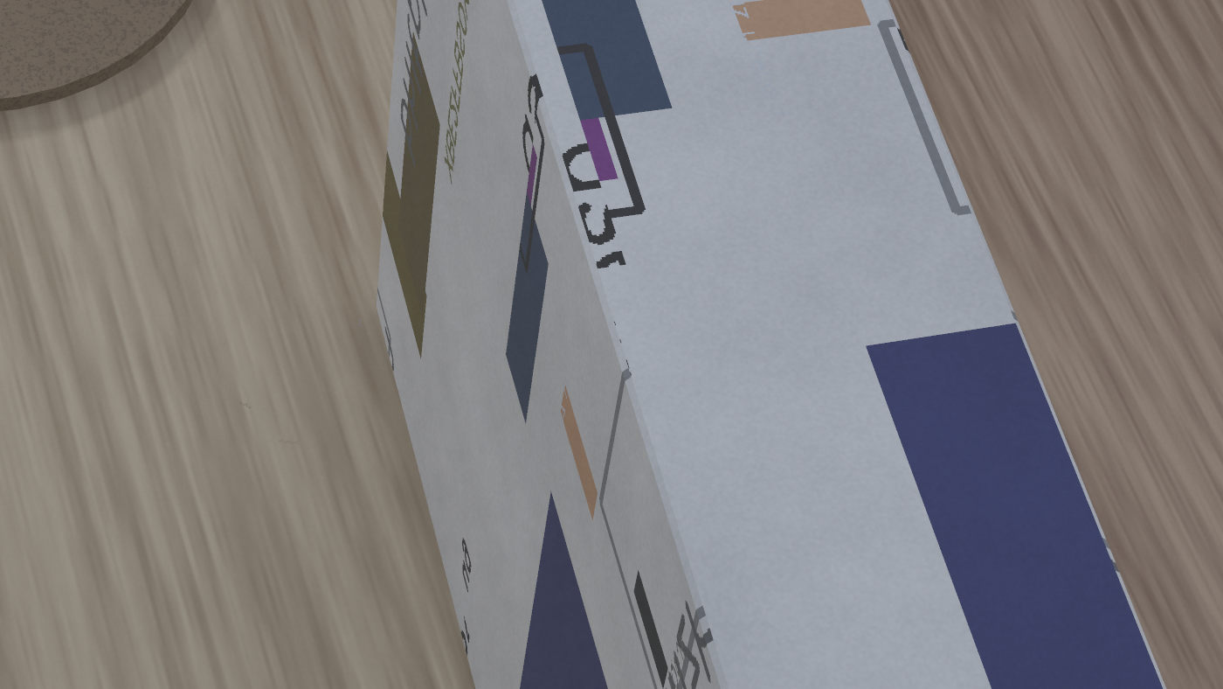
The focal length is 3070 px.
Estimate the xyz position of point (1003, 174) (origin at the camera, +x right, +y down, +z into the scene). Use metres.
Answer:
(0.204, -0.088, 1.597)

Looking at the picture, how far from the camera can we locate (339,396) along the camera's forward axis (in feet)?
1.991

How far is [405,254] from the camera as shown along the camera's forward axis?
1.890ft

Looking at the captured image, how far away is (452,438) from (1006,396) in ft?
0.518

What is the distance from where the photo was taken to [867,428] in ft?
1.367

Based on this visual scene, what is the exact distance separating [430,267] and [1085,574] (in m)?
0.180

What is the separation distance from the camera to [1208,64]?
65.27 inches

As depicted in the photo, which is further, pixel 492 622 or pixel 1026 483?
pixel 492 622

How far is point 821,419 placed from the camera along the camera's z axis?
1.368 ft

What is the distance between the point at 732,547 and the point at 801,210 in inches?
2.31

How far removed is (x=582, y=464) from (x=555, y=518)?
0.027 m

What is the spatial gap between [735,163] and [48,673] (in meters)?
0.193

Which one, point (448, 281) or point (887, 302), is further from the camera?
point (448, 281)

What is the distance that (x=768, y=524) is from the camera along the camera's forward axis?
15.99 inches

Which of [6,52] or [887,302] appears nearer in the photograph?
[887,302]

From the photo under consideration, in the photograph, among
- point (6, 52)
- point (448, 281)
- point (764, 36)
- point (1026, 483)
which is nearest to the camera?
point (1026, 483)

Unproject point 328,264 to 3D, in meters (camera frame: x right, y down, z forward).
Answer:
(-0.058, -0.016, 0.626)

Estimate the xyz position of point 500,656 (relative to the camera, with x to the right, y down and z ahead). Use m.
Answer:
(-0.020, 0.055, 0.541)

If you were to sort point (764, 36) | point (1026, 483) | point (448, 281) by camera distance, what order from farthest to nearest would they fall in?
point (448, 281) → point (764, 36) → point (1026, 483)

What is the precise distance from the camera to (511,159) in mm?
470

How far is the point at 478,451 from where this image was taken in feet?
1.748

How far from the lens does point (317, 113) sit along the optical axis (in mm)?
649

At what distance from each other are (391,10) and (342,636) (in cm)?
15.8
